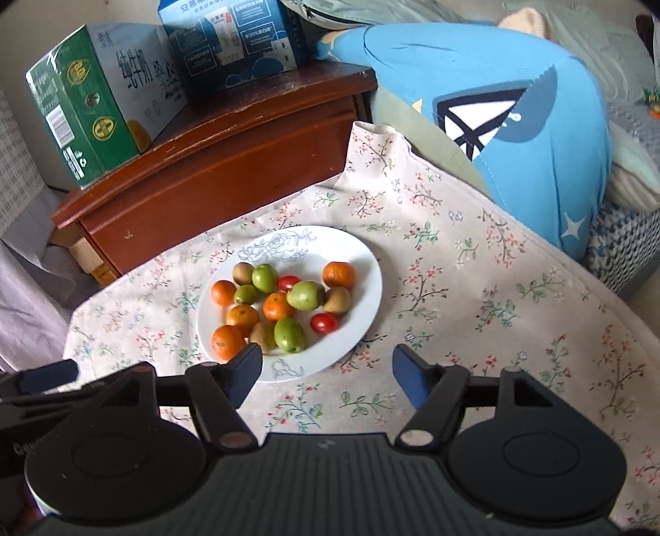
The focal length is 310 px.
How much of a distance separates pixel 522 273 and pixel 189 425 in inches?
12.61

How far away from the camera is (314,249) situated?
0.36 m

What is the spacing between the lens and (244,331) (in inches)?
11.26

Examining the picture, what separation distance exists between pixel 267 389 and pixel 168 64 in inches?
23.22

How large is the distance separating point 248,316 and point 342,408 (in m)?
0.13

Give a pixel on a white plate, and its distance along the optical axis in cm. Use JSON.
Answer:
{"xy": [363, 264], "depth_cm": 32.5}

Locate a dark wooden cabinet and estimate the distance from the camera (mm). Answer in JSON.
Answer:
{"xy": [231, 156], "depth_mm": 369}

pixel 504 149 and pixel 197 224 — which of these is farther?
pixel 197 224

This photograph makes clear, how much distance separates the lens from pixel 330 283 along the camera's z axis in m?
0.30

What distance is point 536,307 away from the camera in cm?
21.8

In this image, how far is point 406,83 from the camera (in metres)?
0.27

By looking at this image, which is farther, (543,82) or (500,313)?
(500,313)

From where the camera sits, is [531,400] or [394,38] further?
[394,38]

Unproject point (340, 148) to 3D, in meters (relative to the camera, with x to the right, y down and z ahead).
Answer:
(0.020, -0.185, 0.413)

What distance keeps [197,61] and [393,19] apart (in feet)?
1.23

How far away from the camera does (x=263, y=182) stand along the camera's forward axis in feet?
1.36

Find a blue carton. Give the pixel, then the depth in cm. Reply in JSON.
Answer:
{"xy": [234, 41], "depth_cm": 42.2}

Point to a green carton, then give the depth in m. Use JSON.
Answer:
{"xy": [98, 107], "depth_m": 0.248}

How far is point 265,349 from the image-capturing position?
10.93 inches

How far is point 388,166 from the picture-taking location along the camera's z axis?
0.39m

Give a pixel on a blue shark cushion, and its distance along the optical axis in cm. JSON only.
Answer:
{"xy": [507, 107], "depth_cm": 16.7}

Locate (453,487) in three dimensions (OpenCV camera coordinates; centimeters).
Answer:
(2.2, 3.7, 4.2)
